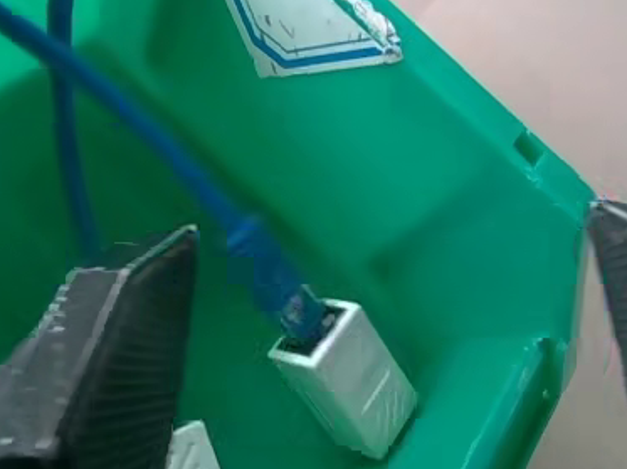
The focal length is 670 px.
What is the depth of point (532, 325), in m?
0.160
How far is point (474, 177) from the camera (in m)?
0.146
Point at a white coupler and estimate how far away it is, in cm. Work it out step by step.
Pixel: (345, 379)
Edge pixels: (312, 412), (389, 349)
Apparent size = √((389 - 312)² + (412 - 349)²) = 99 px
Physical size ≈ 2.6 cm
Distance = focal length × physical size / apparent size = 670 × 2.6 / 99 = 17.6 cm
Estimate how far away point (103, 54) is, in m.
0.182
